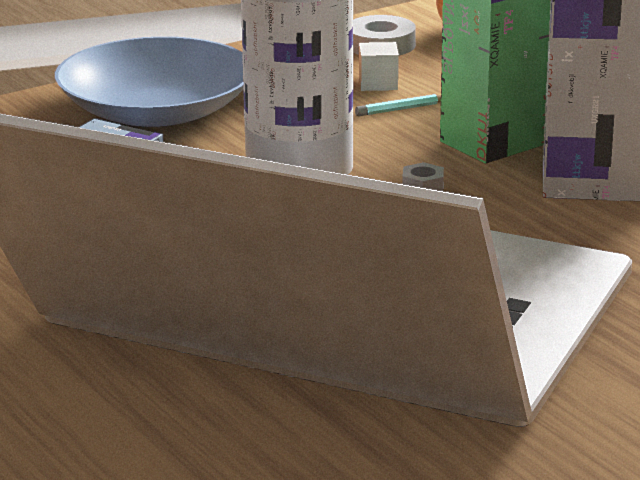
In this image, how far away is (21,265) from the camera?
1.24 meters

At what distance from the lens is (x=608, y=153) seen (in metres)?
1.45

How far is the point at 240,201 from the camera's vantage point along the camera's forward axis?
1.07m

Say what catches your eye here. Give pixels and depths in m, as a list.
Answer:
- pencil (397, 105): 1.637 m

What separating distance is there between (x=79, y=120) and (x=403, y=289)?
614 mm

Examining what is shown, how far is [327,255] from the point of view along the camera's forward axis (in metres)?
1.09

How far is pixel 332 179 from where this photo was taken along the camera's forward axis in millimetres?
1024

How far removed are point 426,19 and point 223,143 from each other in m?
0.36

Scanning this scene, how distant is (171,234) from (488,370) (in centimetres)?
20.8

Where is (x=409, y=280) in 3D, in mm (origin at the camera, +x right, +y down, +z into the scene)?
(51, 23, 1075)

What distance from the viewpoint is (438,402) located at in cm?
118.4

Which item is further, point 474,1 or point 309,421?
point 474,1

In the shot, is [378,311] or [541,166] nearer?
[378,311]

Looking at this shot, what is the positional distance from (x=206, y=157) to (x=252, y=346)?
200mm

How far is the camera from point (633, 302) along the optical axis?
51.83 inches

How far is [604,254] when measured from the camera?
4.455ft

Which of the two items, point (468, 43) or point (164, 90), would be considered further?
point (164, 90)

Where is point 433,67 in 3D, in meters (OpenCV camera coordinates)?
(0.105, -0.160, 1.736)
